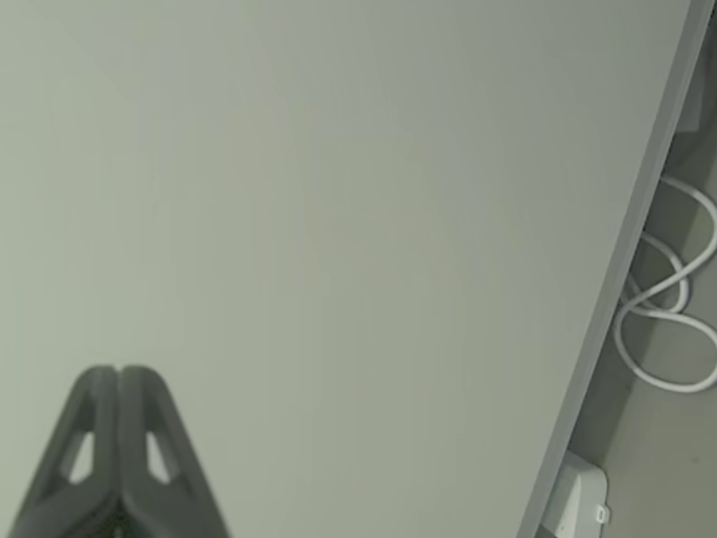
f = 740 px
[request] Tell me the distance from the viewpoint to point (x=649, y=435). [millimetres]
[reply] That's 854 mm.
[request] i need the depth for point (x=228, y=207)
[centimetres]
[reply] It's 68.1 cm away.
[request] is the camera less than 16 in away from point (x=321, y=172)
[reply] No
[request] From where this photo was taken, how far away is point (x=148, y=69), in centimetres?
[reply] It's about 61.6 cm away.
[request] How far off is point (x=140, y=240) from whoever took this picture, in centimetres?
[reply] That's 66.9 cm.
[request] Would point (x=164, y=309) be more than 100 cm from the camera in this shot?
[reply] No
